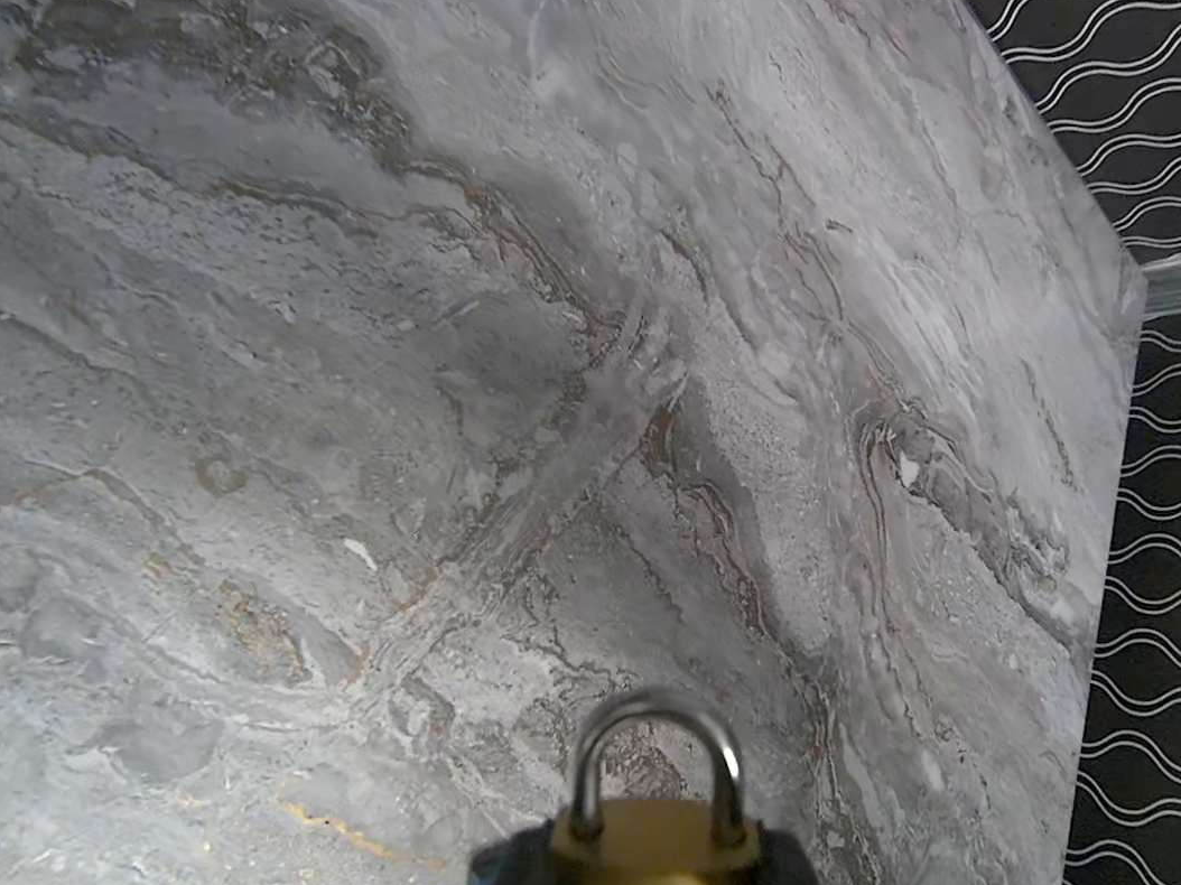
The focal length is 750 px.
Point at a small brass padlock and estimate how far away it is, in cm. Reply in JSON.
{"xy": [652, 857], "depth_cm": 8.3}
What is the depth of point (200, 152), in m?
0.239
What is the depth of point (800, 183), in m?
0.414
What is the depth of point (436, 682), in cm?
28.1
